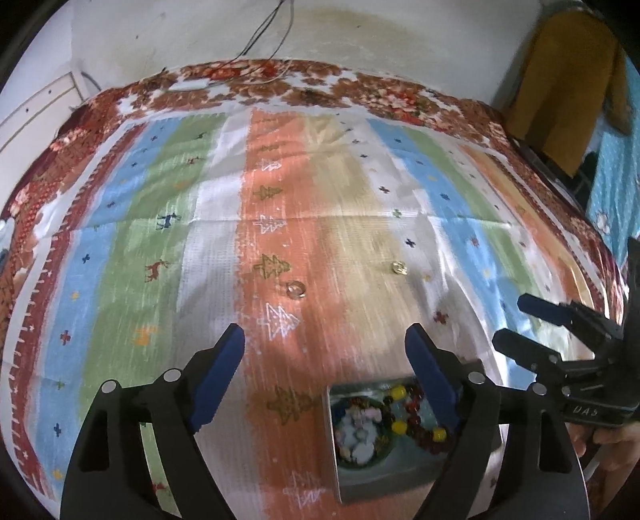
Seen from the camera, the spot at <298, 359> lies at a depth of 0.218 meters.
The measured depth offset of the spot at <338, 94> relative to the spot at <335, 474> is 0.567 meters.
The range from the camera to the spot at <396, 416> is 0.188 meters.
